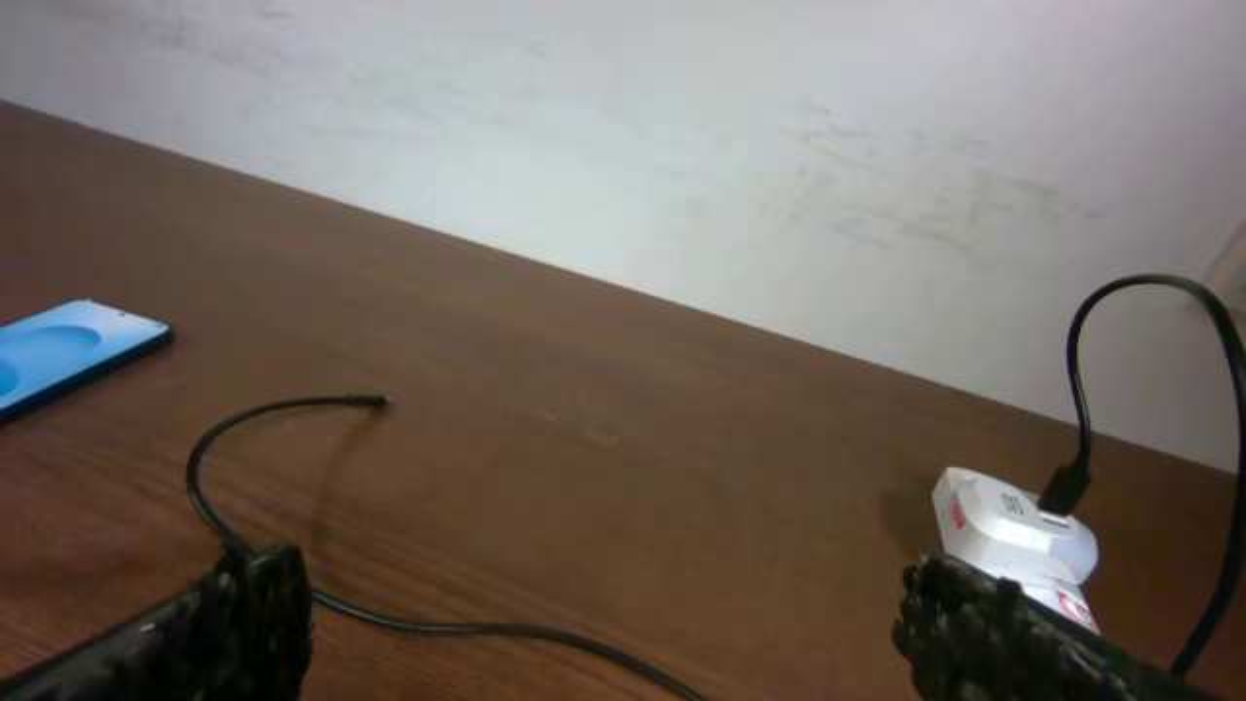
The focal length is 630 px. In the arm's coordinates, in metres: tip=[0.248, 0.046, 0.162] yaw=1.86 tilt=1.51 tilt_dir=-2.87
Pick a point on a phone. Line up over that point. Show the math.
Phone: at (84, 339)
Spot straight below the gripper: below the image
Offset right in the image ≈ -0.298 m
Offset up in the image ≈ 0.268 m
Image right, in the arm's axes = (cos(yaw), sin(yaw)) = (cos(1.86), sin(1.86)) = (-0.285, 0.958)
Image up, in the arm's axes = (-sin(yaw), cos(yaw)) = (-0.958, -0.285)
Move = offset right × image right + offset up × image up = -0.298 × (-0.285, 0.958) + 0.268 × (-0.958, -0.285) = (-0.172, -0.362) m
New position = tip + move = (0.248, 0.046) + (-0.172, -0.362) = (0.076, -0.316) m
Distance to move = √((-0.172)² + (-0.362)²) = 0.401 m
Lined up already (within 0.02 m)? 0.401 ≥ 0.02, so no
